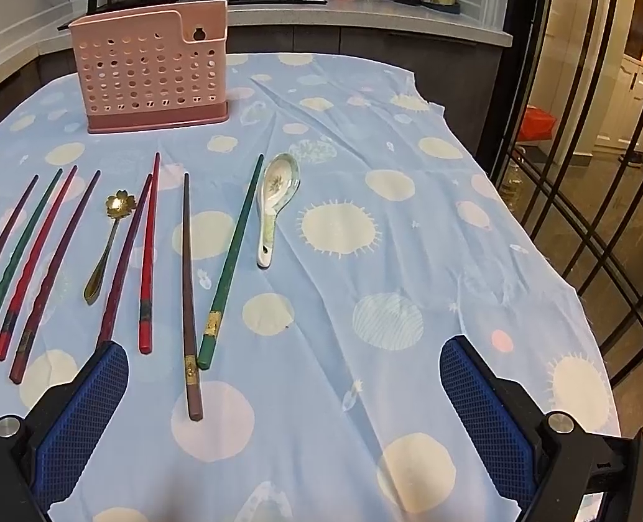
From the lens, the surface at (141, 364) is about 0.208 m away.
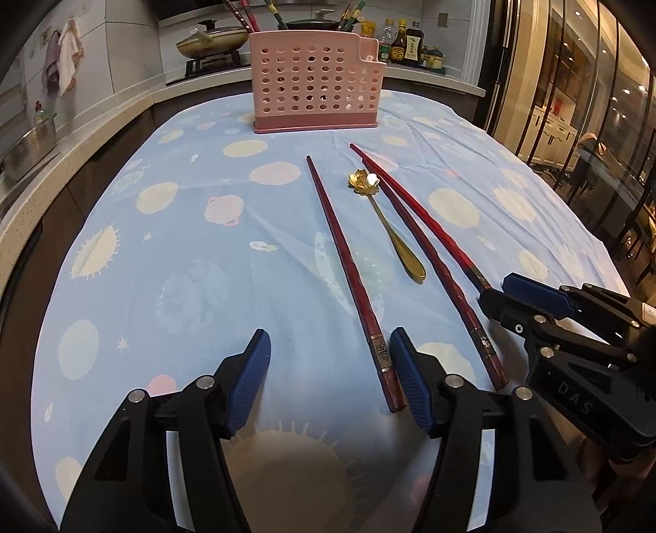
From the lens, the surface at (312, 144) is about 0.273 m away.
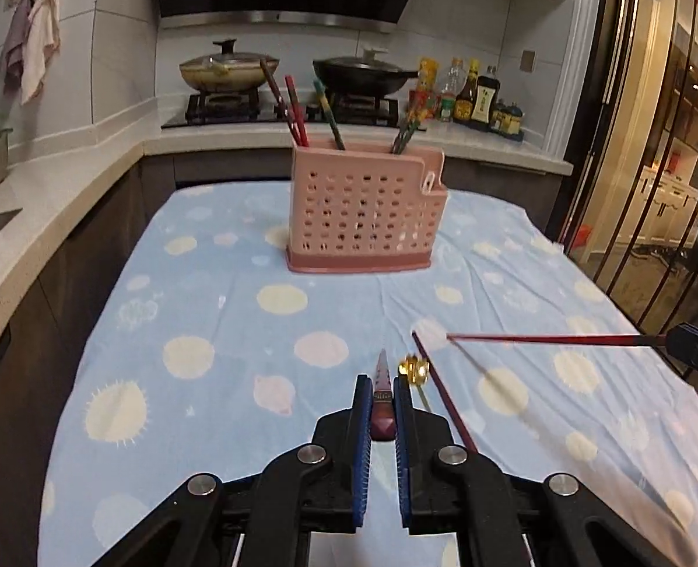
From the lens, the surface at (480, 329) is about 0.367 m away.
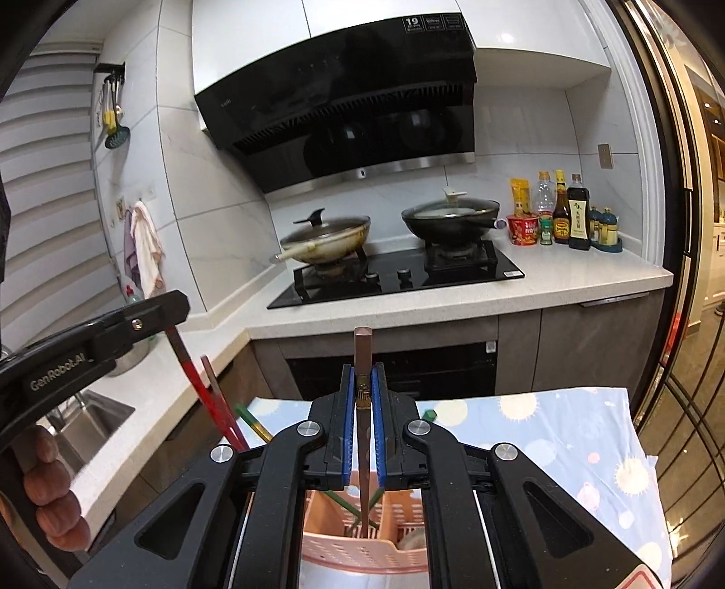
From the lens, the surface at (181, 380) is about 0.534 m away.
